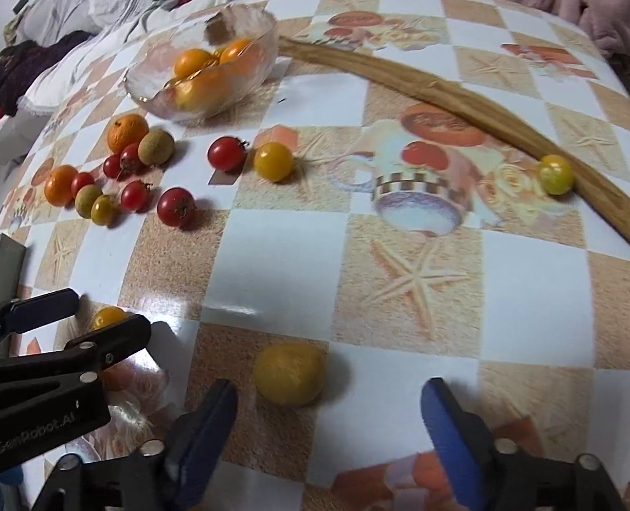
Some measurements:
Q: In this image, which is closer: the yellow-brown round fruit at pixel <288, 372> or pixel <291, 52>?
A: Weighing the yellow-brown round fruit at pixel <288, 372> against pixel <291, 52> for camera distance, the nearer is the yellow-brown round fruit at pixel <288, 372>.
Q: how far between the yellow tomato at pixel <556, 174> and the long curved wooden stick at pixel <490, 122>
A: Straight-line distance, the yellow tomato at pixel <556, 174> to the long curved wooden stick at pixel <490, 122>: 5.0 cm.
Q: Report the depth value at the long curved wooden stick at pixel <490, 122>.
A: The long curved wooden stick at pixel <490, 122> appears at a camera distance of 15.5 cm.
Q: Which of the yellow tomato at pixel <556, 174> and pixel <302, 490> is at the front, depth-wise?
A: In the comparison between the yellow tomato at pixel <556, 174> and pixel <302, 490>, the closer to the camera is pixel <302, 490>.
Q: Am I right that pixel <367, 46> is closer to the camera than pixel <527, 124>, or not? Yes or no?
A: No.
